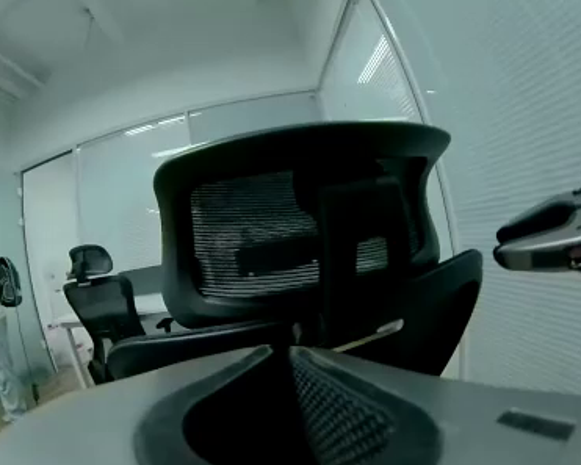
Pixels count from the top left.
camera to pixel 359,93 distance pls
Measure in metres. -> ~1.43 m
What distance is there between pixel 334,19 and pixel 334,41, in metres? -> ~0.18 m
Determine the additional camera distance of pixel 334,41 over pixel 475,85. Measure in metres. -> ~0.88 m
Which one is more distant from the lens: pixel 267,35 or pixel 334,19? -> Pixel 267,35
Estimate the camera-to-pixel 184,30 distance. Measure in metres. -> ~2.07 m
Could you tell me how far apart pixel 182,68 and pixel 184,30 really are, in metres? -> ~0.58 m
